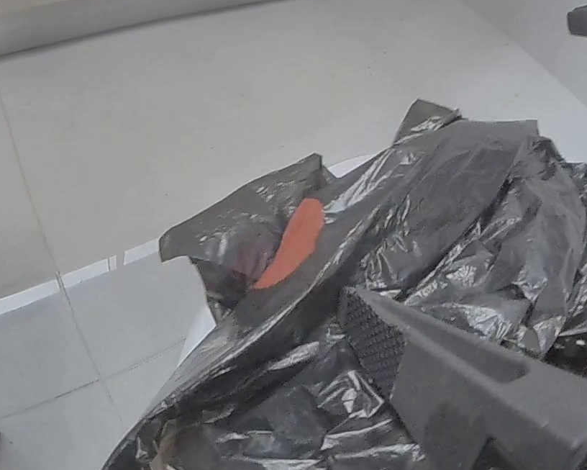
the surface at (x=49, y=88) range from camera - 39.8 centimeters.
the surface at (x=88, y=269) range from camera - 33.8 centimeters.
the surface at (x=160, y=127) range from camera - 43.9 centimeters.
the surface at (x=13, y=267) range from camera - 30.5 centimeters.
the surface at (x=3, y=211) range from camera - 31.8 centimeters.
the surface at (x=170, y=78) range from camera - 48.3 centimeters.
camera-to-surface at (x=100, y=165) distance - 38.6 centimeters.
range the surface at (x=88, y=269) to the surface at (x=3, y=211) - 11.6 centimeters.
